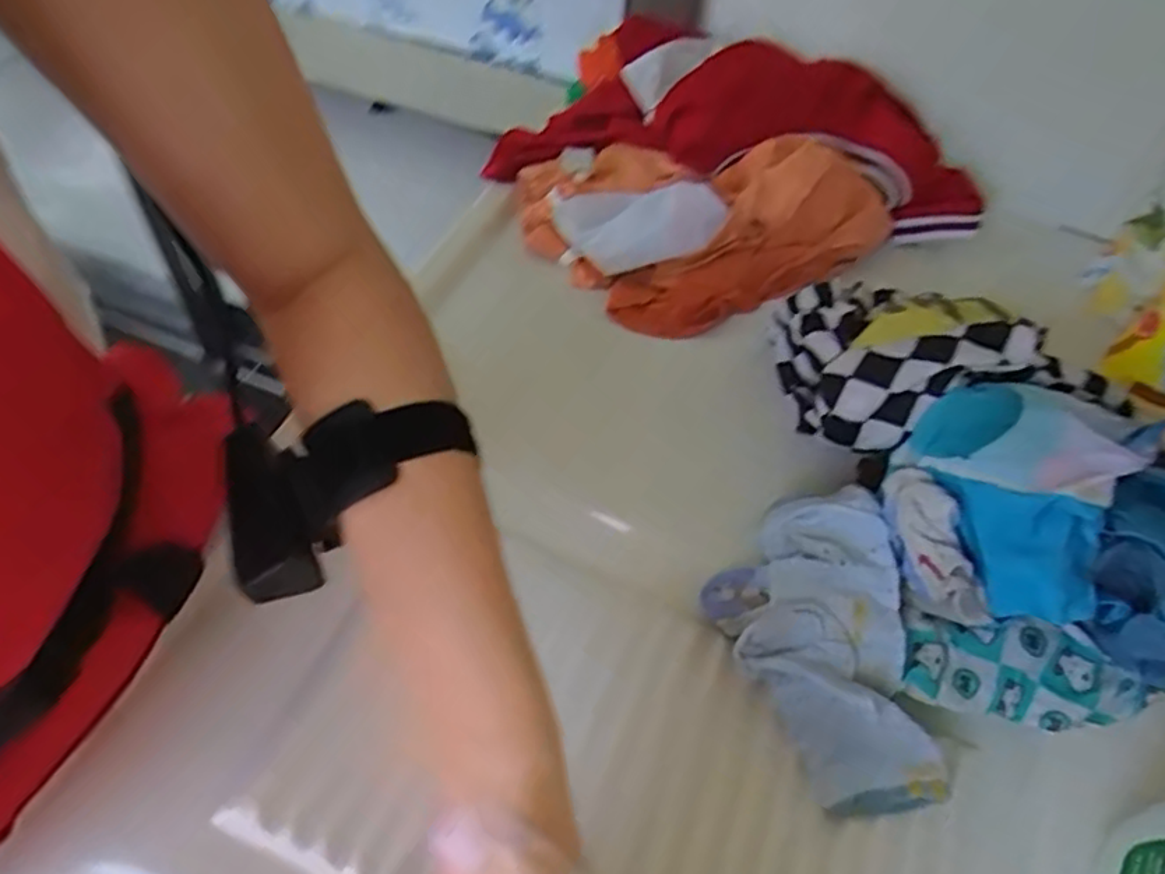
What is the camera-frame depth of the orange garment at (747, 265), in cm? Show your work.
Opposite edges: (522, 240), (892, 223)
Real size across the view ≈ 30.0 cm
Apparent size = √((892 - 522)² + (240 - 223)²) = 370 px
Focal length ≈ 800 px
Depth = focal length × real size / apparent size = 800 × 30.0 / 370 = 64.9 cm
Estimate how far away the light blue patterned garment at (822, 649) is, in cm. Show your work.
Opposite edges: (779, 503), (856, 816)
Real size across the view ≈ 17.0 cm
Apparent size = √((856 - 779)² + (816 - 503)²) = 322 px
Depth = focal length × real size / apparent size = 800 × 17.0 / 322 = 42.2 cm
